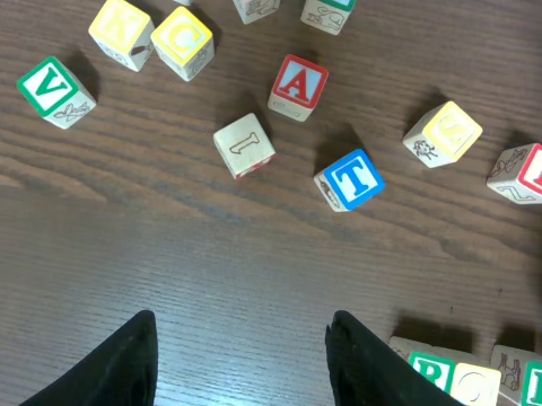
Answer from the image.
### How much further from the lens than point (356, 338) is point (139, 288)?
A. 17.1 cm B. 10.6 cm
A

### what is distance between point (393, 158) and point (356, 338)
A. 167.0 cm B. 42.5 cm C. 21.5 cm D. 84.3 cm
C

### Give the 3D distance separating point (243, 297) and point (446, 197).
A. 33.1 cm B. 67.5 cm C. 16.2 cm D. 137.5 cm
C

